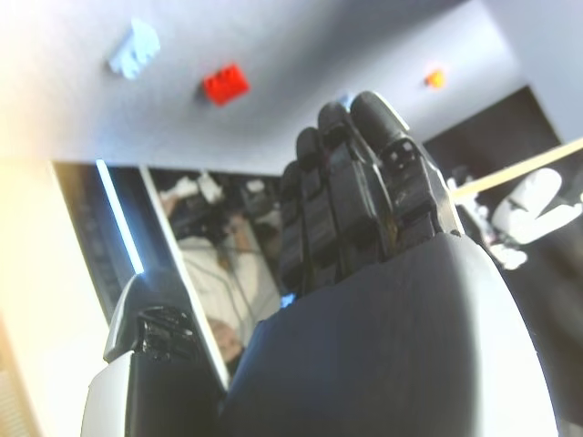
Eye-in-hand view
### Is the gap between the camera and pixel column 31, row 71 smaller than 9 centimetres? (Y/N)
N.

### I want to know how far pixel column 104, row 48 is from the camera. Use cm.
17.9 centimetres.

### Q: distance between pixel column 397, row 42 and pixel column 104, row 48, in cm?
25.7 centimetres.

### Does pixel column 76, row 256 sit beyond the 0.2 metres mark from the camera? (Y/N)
Y.

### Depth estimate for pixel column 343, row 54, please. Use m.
0.283 metres.

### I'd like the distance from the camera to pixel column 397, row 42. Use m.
0.300 metres.

